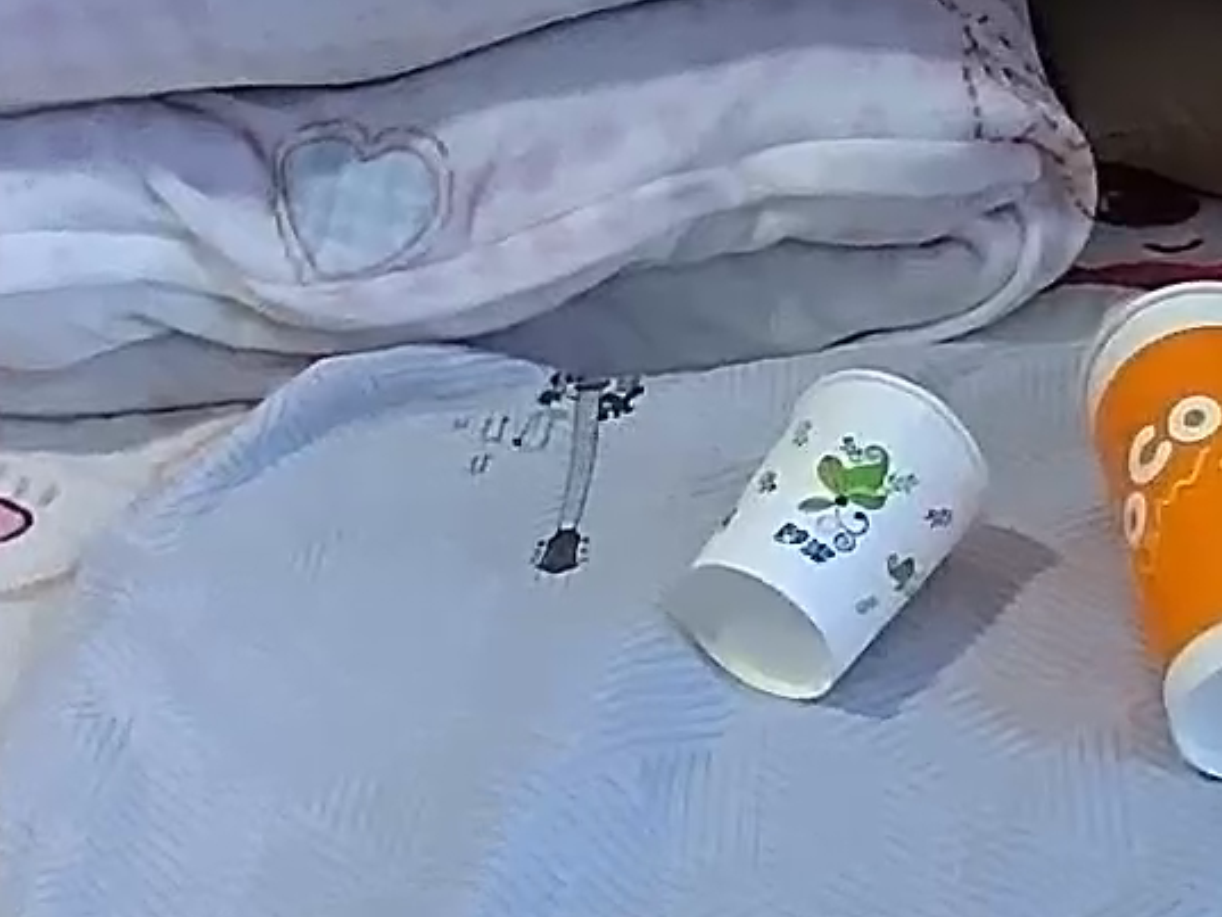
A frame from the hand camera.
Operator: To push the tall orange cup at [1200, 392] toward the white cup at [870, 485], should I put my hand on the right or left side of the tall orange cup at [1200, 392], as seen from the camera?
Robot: right
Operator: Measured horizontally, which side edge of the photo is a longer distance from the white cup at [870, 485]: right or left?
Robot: left
